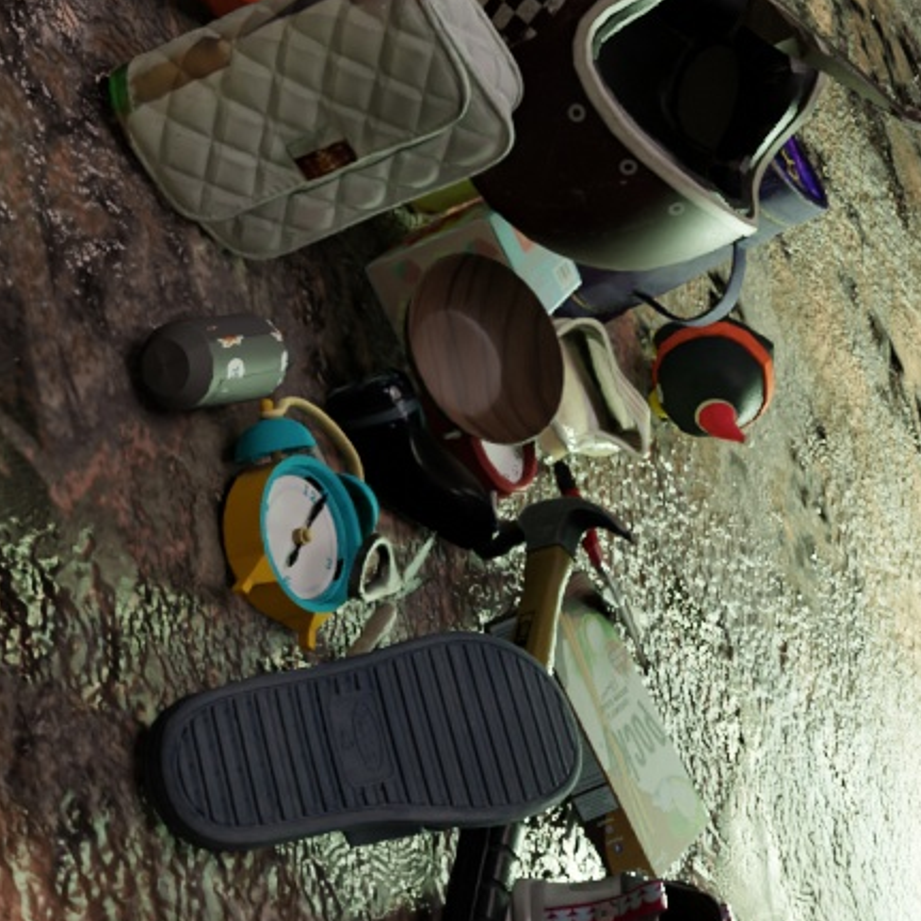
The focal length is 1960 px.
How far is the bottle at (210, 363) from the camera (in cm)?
101.9
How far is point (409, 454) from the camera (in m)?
1.129
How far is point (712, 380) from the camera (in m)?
1.494
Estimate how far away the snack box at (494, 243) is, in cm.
124.6
